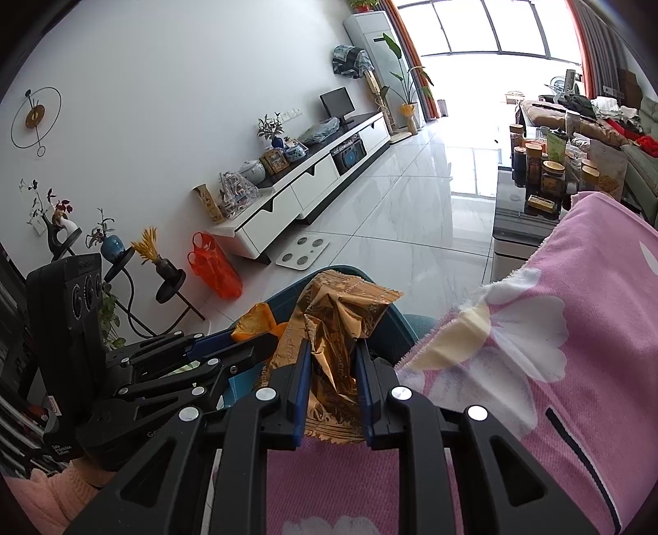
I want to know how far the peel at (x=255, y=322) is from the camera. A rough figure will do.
Approx. 17 cm
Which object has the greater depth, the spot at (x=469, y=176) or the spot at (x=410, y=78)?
The spot at (x=410, y=78)
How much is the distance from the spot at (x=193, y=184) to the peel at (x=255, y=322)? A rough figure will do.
Approx. 154 cm
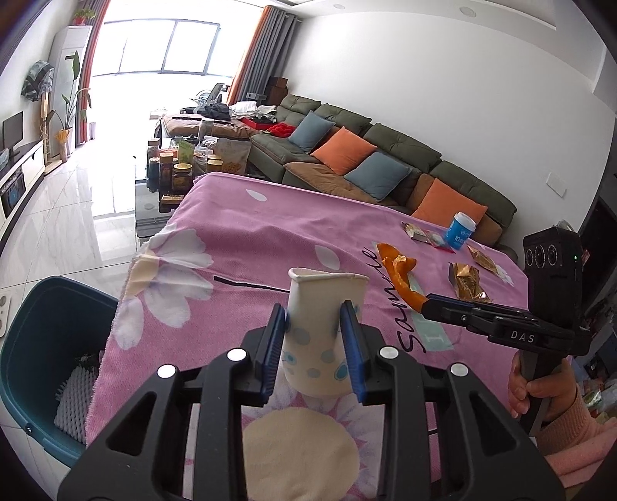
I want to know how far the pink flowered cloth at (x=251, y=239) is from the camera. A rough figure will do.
Approx. 24 cm
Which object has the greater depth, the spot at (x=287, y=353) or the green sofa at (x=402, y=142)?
The green sofa at (x=402, y=142)
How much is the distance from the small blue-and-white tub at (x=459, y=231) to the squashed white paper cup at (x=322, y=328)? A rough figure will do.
Approx. 48 cm
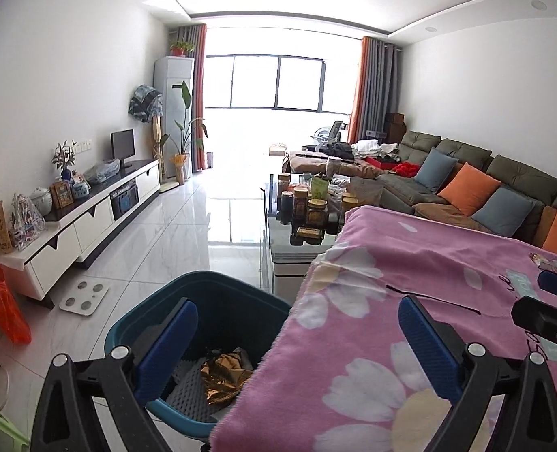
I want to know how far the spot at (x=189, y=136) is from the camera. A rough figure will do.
Approx. 305 cm
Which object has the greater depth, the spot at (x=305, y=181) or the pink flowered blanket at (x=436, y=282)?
The spot at (x=305, y=181)
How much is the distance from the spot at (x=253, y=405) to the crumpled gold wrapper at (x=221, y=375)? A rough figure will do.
Approx. 18 cm
